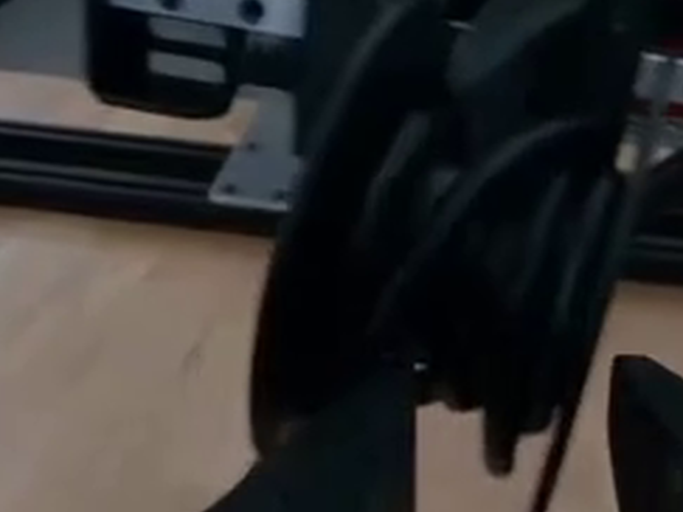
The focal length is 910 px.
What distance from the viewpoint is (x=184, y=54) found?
22.1cm

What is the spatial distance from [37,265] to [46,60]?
2.22 m

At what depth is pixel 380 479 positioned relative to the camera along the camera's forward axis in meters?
0.08

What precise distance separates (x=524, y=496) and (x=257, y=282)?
20.4cm

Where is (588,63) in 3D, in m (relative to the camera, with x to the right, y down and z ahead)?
(0.047, -0.037, 0.168)

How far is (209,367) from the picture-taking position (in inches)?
18.63

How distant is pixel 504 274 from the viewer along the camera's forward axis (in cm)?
13.2

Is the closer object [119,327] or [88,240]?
[119,327]

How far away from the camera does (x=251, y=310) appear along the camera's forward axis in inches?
20.14

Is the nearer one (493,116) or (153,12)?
(493,116)

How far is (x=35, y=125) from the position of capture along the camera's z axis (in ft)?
2.08

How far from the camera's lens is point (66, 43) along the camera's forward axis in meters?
2.69

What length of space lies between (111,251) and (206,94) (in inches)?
13.41

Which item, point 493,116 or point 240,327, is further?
point 240,327

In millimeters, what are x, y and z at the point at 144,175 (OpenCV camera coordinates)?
(-125, -52, 601)

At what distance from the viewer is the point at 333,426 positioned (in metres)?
0.09

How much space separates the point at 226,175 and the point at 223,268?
7.1cm

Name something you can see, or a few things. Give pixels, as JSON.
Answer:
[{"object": "coiled cord", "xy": [493, 260]}]
